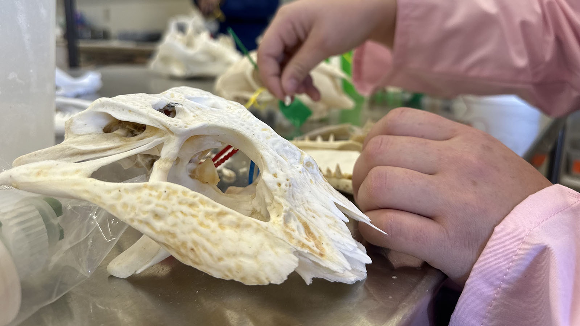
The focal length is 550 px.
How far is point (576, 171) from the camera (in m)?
1.180
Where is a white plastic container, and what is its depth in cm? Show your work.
Location: (502, 118)
Opposite edges: (456, 102), (539, 131)
Span in the image = √((539 - 456)² + (131 - 102)²) = 88 px
True span ≈ 16.0 cm
Depth = focal length · true span / span in the image = 550 · 16.0 / 88 = 100.0 cm
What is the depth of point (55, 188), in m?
0.418
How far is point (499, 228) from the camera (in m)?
0.482
